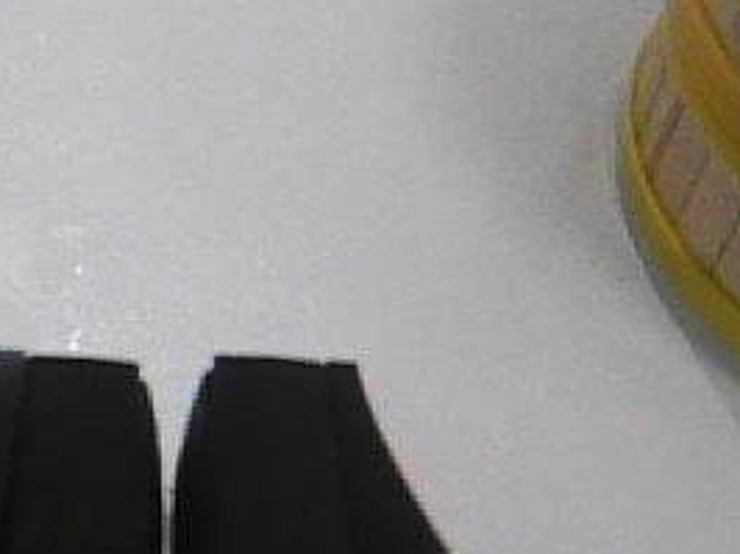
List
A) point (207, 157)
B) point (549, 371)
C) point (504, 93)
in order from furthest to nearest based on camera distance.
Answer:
point (504, 93) → point (207, 157) → point (549, 371)

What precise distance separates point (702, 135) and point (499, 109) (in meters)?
0.09

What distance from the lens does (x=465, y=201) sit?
43.9 centimetres

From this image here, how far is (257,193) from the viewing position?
0.43 metres

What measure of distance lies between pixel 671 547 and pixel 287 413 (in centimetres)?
28.9

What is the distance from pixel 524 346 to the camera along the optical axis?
408mm

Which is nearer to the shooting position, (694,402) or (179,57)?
(694,402)

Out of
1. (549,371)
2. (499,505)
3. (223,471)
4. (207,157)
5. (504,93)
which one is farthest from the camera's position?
(504,93)

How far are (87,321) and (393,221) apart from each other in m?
0.10

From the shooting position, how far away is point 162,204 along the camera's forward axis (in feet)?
1.38

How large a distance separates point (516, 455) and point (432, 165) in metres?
0.10

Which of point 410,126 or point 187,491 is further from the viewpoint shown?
point 410,126

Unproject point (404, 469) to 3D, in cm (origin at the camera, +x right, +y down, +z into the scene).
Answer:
(0.9, 5.1, 37.6)

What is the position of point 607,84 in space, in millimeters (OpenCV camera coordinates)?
(81, -66, 480)

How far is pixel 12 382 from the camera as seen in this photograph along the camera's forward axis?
10.4cm

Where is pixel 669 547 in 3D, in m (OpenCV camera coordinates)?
(0.075, 0.068, 0.376)

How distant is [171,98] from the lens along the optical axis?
44.9 centimetres

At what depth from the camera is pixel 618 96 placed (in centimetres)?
47.7

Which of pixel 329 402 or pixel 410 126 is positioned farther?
pixel 410 126

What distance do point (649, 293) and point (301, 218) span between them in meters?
0.10

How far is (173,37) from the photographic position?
1.533 ft

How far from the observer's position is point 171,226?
41.6 cm

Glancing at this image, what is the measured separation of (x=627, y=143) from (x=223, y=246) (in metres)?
0.13
